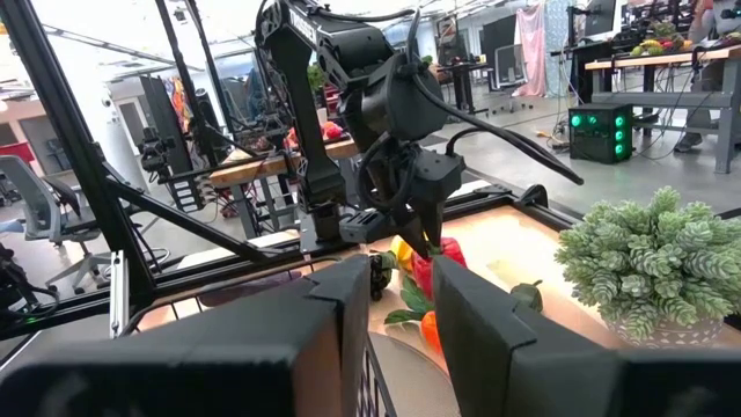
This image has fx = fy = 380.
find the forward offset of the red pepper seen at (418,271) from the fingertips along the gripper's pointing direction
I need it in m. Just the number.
0.333
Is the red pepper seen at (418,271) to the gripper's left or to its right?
right
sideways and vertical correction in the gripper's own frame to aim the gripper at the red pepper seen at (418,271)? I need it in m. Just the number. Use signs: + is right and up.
0.053, -0.193
